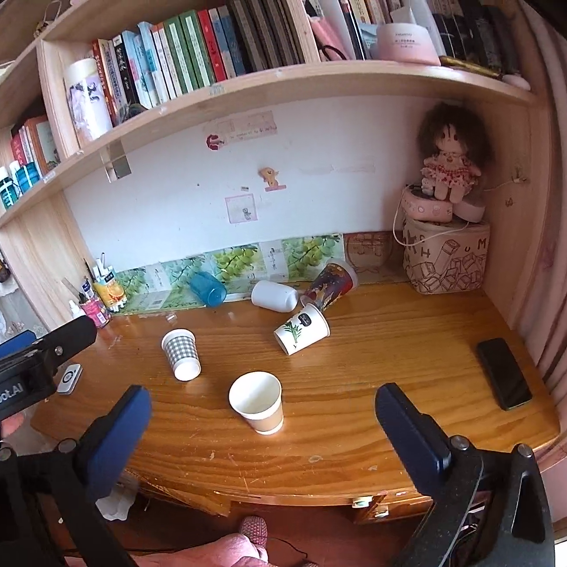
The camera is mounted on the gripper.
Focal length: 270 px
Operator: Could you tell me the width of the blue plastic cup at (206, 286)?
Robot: 0.067 m
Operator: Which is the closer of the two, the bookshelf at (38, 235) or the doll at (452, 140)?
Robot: The doll is in front.
